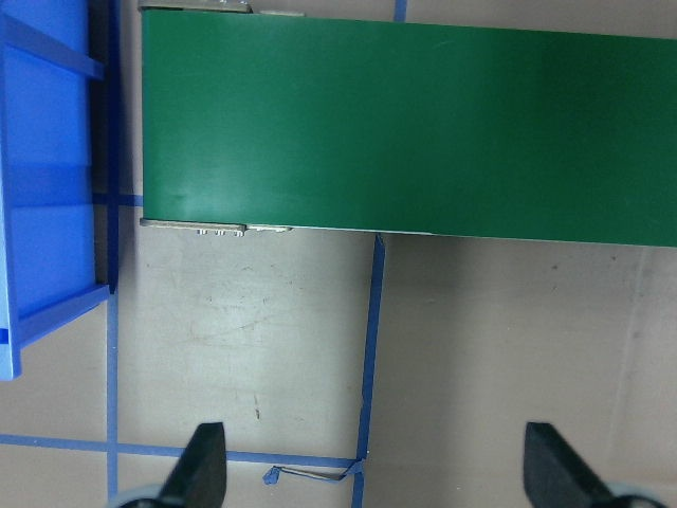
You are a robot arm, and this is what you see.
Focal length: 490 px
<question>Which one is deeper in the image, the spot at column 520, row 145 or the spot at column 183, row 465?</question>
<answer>spot at column 520, row 145</answer>
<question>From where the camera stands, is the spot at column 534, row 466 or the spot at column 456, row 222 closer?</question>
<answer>spot at column 534, row 466</answer>
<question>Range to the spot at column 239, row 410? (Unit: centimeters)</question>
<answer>46.5</answer>
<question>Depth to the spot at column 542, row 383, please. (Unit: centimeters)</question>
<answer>46.3</answer>
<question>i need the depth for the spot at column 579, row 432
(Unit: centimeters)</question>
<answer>47.0</answer>
